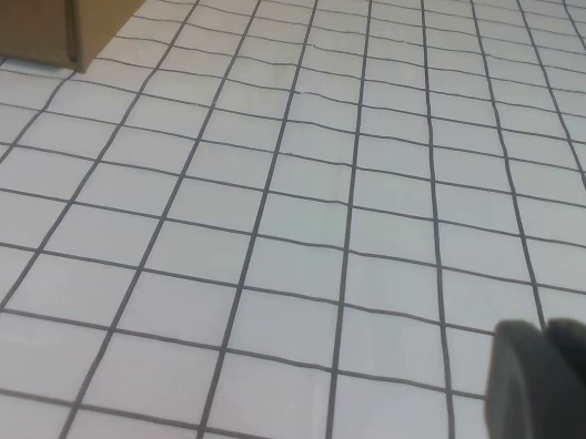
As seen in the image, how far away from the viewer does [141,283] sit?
0.996ft

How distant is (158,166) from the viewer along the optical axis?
37.5 cm

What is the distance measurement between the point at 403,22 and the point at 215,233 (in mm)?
323

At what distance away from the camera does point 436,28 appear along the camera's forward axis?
22.64 inches

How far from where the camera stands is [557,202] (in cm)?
39.5

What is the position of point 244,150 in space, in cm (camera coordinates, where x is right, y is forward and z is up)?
(-2.9, 39.8, 4.1)

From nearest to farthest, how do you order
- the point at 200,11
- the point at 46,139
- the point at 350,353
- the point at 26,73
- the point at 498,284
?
1. the point at 350,353
2. the point at 498,284
3. the point at 46,139
4. the point at 26,73
5. the point at 200,11

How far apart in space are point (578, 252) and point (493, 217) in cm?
4.7

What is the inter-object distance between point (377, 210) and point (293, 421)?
0.15m

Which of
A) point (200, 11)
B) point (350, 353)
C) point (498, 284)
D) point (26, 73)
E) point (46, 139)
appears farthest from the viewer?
point (200, 11)

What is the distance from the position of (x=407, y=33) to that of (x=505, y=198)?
0.22 metres

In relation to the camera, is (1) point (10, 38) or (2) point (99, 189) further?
(1) point (10, 38)

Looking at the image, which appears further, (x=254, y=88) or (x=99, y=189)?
(x=254, y=88)

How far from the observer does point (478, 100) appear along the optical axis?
0.48m

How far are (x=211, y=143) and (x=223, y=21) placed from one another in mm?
174

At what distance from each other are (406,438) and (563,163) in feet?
0.81

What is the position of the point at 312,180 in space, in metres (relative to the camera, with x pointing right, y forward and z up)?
(0.011, 0.383, 0.023)

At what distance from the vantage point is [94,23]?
0.44 meters

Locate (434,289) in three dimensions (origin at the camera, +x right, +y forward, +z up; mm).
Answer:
(68, 324, -34)

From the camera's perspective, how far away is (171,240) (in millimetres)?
329

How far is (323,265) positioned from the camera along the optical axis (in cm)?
32.8

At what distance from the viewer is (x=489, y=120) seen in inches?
18.21
